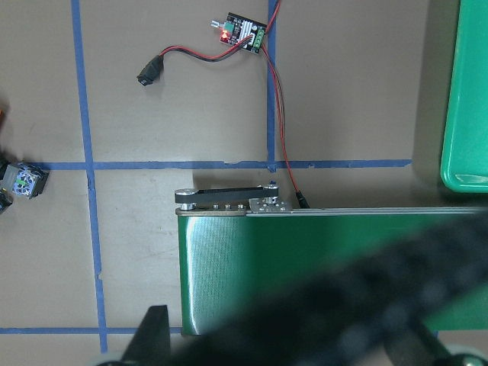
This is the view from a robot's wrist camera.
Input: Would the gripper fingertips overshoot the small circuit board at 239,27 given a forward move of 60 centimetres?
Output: Yep
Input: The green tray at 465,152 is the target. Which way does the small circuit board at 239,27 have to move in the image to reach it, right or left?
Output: Right
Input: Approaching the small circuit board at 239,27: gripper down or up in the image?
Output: Up
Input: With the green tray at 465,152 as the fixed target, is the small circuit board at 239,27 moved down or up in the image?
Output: Down
